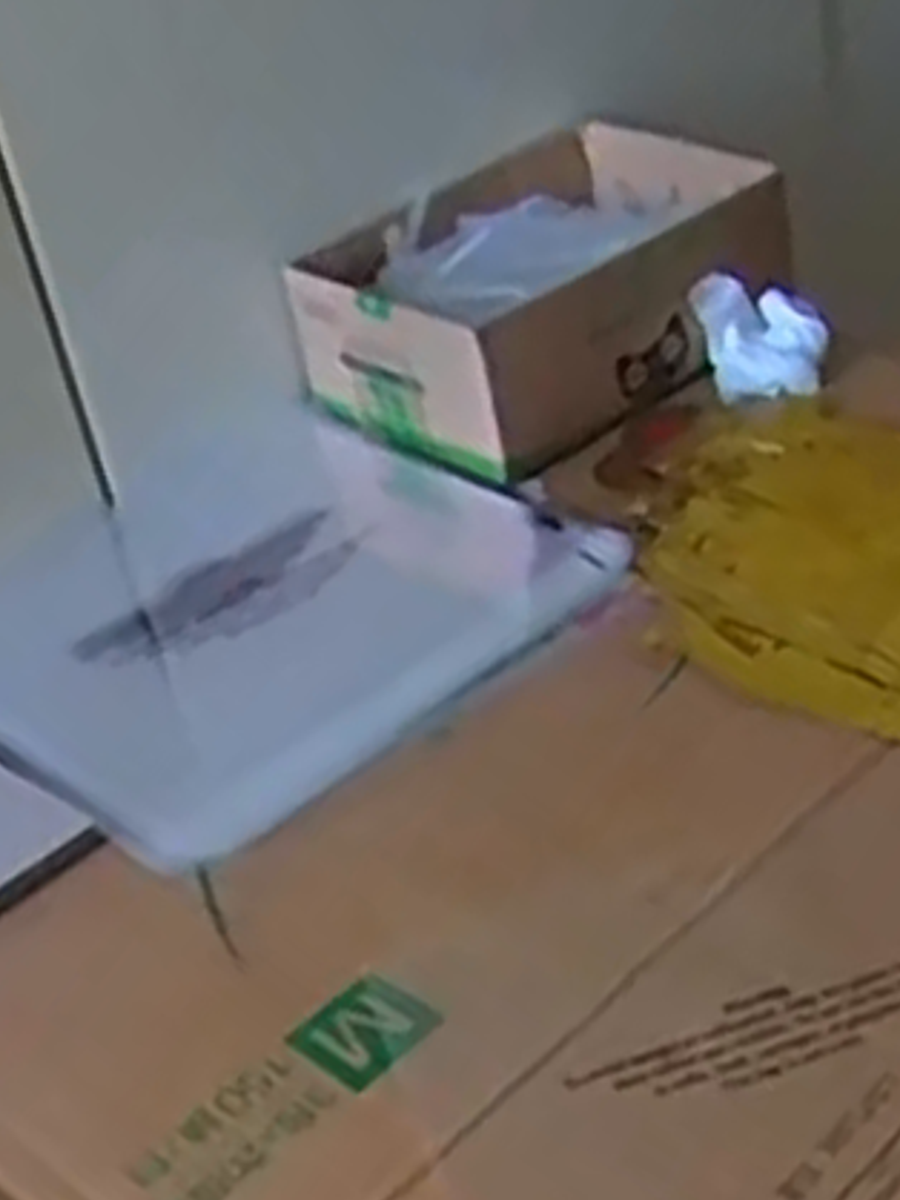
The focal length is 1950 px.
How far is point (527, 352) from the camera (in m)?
0.809
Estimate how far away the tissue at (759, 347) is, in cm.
81.5
